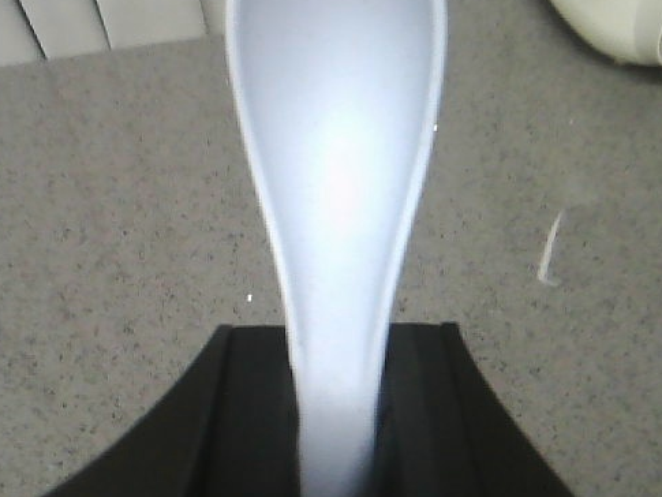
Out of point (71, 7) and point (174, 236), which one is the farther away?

point (71, 7)

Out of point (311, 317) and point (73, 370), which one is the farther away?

point (73, 370)

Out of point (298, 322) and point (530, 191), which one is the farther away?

point (530, 191)

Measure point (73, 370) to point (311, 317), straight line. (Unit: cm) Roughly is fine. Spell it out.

thirty-nine centimetres

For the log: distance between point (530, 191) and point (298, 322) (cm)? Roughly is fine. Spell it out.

forty-six centimetres

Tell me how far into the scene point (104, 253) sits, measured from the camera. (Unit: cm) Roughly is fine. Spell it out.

fifty centimetres

